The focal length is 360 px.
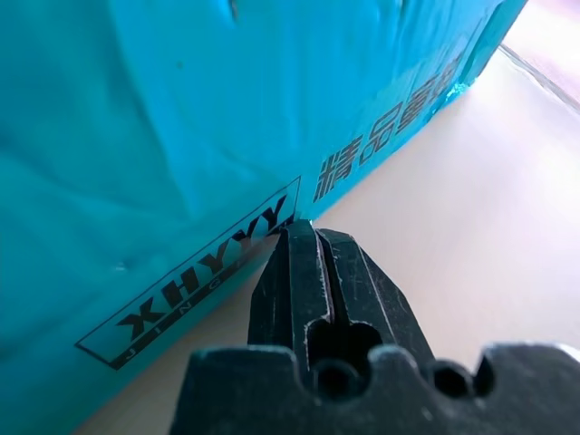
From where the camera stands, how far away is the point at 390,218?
14.2 centimetres

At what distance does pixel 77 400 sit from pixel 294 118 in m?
0.078

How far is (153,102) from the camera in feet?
0.202

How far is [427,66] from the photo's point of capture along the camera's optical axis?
112 mm

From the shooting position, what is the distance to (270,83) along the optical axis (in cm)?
6.7

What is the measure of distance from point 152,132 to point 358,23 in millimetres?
47

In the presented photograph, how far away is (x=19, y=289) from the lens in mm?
62

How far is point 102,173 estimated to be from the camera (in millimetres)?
62

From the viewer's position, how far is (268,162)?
0.256 feet

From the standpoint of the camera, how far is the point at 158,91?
6.1 centimetres

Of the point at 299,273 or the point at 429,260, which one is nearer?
the point at 299,273

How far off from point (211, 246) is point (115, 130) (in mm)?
33

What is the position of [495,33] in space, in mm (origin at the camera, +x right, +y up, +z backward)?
(91, 79, -153)

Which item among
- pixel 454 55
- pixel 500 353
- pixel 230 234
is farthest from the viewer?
pixel 454 55

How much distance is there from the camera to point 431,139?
174mm

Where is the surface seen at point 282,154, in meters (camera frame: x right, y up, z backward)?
(-0.001, 0.014, -0.080)

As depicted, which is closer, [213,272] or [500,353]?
[500,353]

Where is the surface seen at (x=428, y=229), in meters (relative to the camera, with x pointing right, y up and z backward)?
(0.057, -0.005, -0.142)

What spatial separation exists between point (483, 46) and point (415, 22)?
87 mm

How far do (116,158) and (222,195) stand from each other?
0.021m

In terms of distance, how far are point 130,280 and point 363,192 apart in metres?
0.100

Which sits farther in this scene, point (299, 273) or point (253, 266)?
point (253, 266)

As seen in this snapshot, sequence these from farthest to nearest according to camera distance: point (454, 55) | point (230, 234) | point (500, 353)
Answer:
point (454, 55)
point (230, 234)
point (500, 353)
